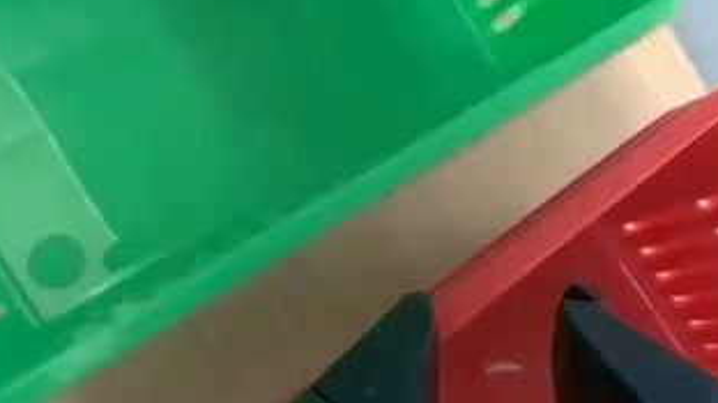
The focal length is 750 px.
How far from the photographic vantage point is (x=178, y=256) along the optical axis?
0.595 ft

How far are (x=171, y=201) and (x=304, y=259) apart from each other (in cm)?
3.5

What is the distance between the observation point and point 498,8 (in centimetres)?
18.8

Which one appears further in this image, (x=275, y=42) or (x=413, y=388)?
(x=275, y=42)

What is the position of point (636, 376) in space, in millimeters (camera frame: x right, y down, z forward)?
(29, 18, 76)

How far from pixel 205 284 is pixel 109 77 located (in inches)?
3.49

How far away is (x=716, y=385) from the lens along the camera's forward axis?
72 millimetres

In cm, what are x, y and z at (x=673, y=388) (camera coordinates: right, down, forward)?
(3.2, 1.9, 7.2)

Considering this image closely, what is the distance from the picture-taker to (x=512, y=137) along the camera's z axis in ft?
0.644

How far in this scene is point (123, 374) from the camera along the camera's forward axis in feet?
0.568

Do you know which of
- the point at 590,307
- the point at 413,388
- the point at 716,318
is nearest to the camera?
the point at 413,388

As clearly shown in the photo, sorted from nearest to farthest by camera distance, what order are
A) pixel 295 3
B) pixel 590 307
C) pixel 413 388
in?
pixel 413 388 < pixel 590 307 < pixel 295 3

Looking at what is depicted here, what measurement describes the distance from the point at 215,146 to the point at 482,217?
0.070m

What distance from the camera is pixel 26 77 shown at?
0.185m

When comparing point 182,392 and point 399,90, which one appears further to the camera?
point 399,90

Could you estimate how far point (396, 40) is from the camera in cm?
19.9

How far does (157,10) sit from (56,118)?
0.118 feet

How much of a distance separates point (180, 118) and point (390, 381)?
0.421 feet

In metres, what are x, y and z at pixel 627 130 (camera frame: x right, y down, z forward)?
(0.075, -0.020, 0.201)

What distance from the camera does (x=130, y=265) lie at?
183mm

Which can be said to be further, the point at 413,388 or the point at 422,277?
the point at 422,277

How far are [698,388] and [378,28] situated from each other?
0.478ft

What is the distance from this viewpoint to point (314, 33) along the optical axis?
196 millimetres
